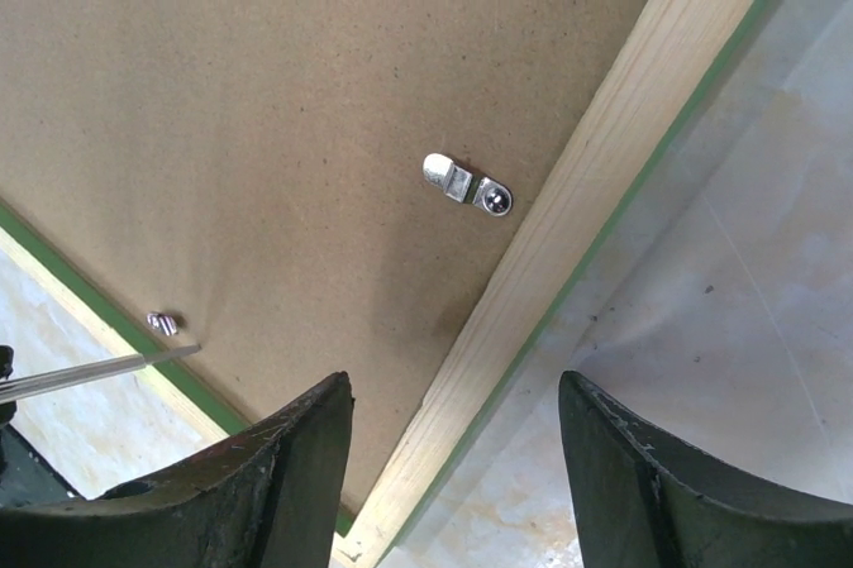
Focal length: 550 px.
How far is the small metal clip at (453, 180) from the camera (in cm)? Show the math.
Actual size ≈ 2.4 cm
Edge pixels: (423, 165), (510, 208)
Size in the image = √((510 − 423)² + (208 − 165)²) = 97 px
Depth = focal length × actual size ÷ size in the image = 550 × 2.4 ÷ 97 = 13.6 cm
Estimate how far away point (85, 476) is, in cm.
36.1
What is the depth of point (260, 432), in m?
0.10
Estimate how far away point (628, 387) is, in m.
0.14
